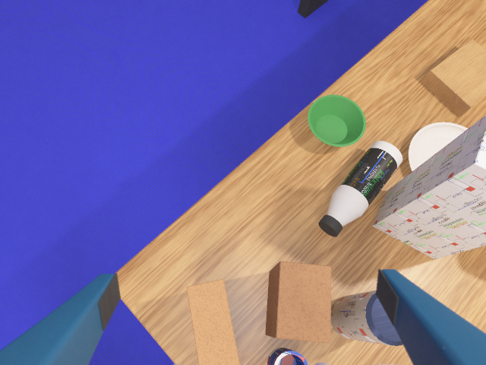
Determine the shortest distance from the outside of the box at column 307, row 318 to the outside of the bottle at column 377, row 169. 5.8 cm.
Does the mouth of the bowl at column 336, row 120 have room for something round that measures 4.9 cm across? Yes.
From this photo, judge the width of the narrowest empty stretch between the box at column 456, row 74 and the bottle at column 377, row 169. 15.5 cm.
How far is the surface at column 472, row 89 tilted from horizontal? 0 deg.
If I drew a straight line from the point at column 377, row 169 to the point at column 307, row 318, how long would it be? 23.1 cm.
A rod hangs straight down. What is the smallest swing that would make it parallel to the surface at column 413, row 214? 0 deg.
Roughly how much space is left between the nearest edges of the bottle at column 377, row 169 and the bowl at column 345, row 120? 1.9 cm.
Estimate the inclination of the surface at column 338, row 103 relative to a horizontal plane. 60 deg.
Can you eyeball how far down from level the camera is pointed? 69 deg.
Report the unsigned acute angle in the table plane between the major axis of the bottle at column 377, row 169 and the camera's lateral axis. 50 deg.
